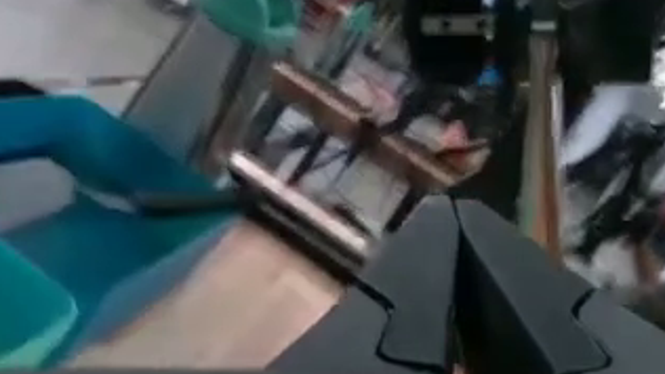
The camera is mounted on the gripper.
Given the point at (645,15) and the point at (226,82), return the one closer to the camera. Use a full sentence.
Answer:
Of the point at (645,15) and the point at (226,82), the lower depth value goes to the point at (645,15).
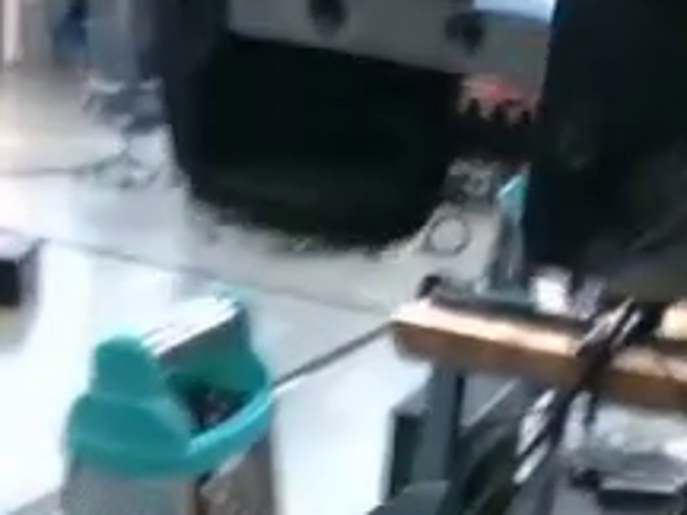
Given the point at (551,367) and the point at (542,456), return the one closer to the camera. Use a full sentence.
Answer:
Of the point at (551,367) and the point at (542,456), the lower depth value goes to the point at (551,367).
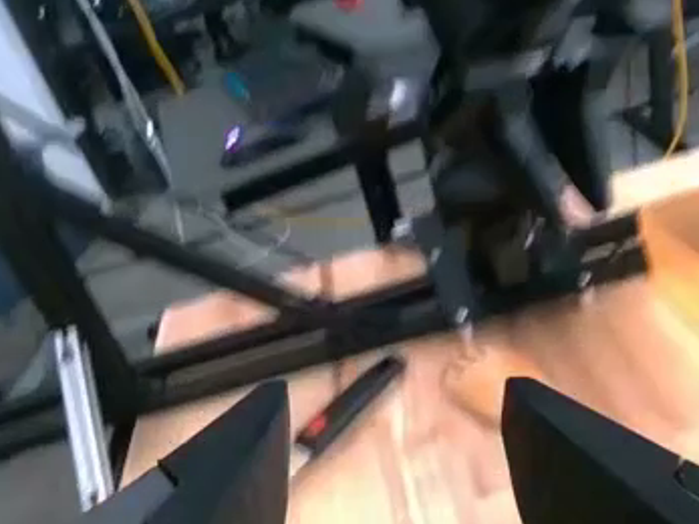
Given the point at (458,269) and the point at (43,109), return the one closer to the camera. Use a full sentence.
Answer:
Of the point at (458,269) and the point at (43,109), the lower depth value goes to the point at (458,269).
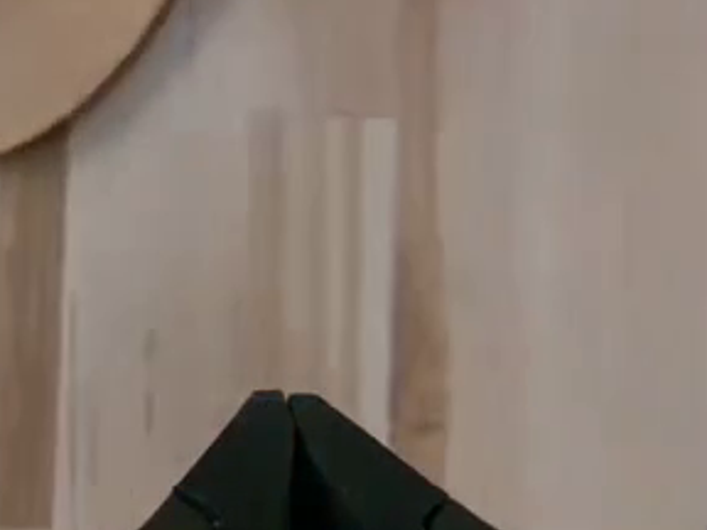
Given the point at (212,521) and the point at (15,425), return the one closer to the camera. Use a full sentence.
Answer:
Of the point at (212,521) and the point at (15,425), the lower depth value goes to the point at (212,521).
